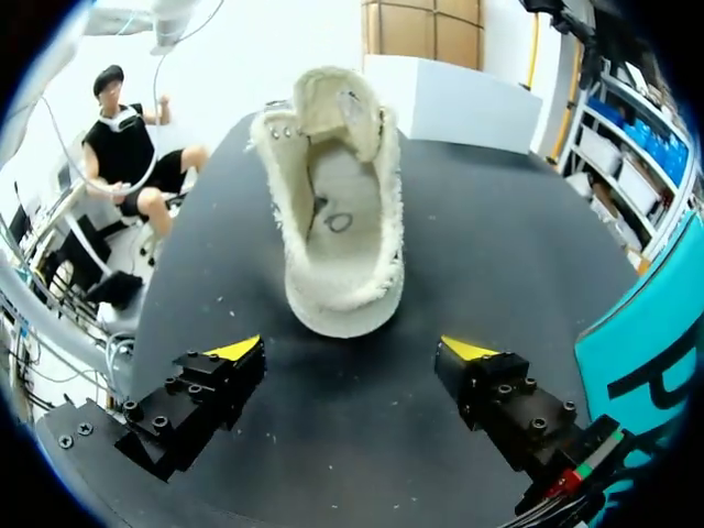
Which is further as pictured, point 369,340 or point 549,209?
point 549,209

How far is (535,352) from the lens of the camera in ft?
0.396

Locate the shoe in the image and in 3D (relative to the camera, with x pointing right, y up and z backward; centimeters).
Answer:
[336, 209], at (-1.4, 4.4, -19.9)

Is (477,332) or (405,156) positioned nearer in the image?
(477,332)

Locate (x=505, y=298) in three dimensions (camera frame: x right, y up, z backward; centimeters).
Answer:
(11.9, -3.0, -15.2)

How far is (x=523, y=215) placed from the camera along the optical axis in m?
0.220

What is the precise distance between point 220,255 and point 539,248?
0.312m

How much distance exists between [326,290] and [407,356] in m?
0.066

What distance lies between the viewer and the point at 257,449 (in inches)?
3.62

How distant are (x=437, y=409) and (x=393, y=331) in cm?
5.8

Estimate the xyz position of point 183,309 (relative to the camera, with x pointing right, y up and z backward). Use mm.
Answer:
(-136, -39, -148)

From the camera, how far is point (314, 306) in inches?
5.13

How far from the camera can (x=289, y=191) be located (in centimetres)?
14.7

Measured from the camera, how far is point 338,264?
0.160m

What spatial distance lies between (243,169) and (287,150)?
16.5 cm

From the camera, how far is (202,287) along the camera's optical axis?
0.530ft

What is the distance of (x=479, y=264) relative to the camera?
0.174 m

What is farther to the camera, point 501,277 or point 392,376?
point 501,277
